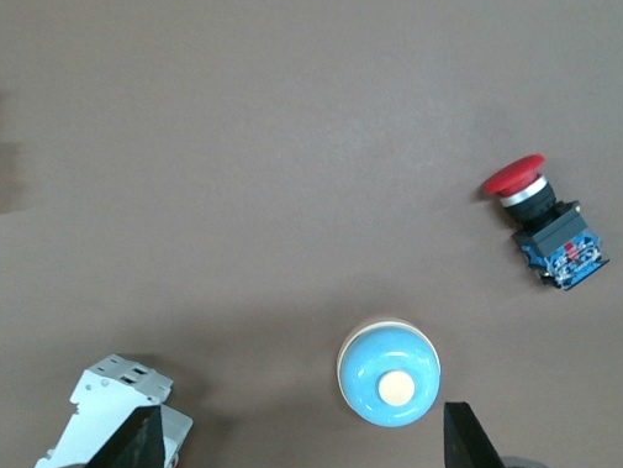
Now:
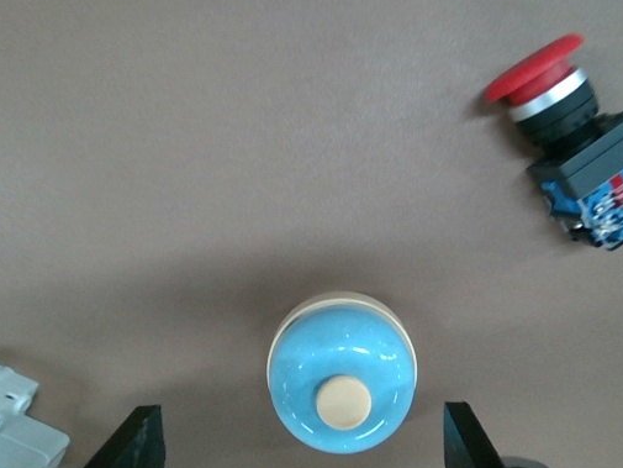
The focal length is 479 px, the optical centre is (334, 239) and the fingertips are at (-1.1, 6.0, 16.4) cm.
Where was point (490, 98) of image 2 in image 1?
[487, 191]
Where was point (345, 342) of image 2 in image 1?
[394, 350]
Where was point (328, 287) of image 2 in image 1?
[379, 314]
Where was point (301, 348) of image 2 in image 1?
[365, 354]
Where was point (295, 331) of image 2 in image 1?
[360, 343]
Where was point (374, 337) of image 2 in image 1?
[412, 347]
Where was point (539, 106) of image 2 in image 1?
[519, 199]
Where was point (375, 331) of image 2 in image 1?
[413, 343]
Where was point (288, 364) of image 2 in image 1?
[356, 365]
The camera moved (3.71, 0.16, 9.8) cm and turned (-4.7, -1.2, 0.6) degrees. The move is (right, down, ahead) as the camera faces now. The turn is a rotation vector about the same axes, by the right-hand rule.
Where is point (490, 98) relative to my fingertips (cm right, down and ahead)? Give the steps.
Match in image 1: (487, 191)
Lens distortion: small
With the camera's turn undone = (487, 191) rotated by (4.7, 1.2, -0.6) degrees = (499, 149)
Shift in y = 149 − 98 = 51 px
Pixels from centre = 149 − 239 = -90 px
Depth = (focal length × move down − pixels from centre × move ahead) / shift = (479 × 0.16 − (-90) × 9.8) / 51 = (76.64 − (-882)) / 51 = 958.64 / 51 = 18.8 cm
Right of the camera = (x − centre x) × depth / focal length = (490 − 334) × 18.8 / 479 = 6.1 cm
Down from the camera = (y − centre y) × depth / focal length = (98 − 239) × 18.8 / 479 = -5.5 cm
From the fingertips = (right, down, depth) − fingertips = (6.1, -5.5, 18.8) − (-1.1, 6.0, 16.4) = (7.2, -11.5, 2.4) cm
Between the fingers? no
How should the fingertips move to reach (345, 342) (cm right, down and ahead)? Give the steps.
Match in image 1: (394, 350)
Lens distortion: small
With the camera's turn undone = (394, 350) rotated by (4.7, 1.2, -0.6) degrees = (404, 309)
Shift in x = 404 − 345 = 59 px
Pixels from centre = 404 − 334 = 70 px
Depth = (focal length × move right − pixels from centre × move ahead) / shift = (479 × 3.71 − 70 × 9.8) / 59 = (1777.09 − 686) / 59 = 1091.09 / 59 = 18.5 cm
Right of the camera = (x − centre x) × depth / focal length = (345 − 334) × 18.5 / 479 = 0.4 cm
Down from the camera = (y − centre y) × depth / focal length = (342 − 239) × 18.5 / 479 = 4.0 cm
From the fingertips = (right, down, depth) − fingertips = (0.4, 4.0, 18.5) − (-1.1, 6.0, 16.4) = (1.5, -2.0, 2.1) cm
Between the fingers? no
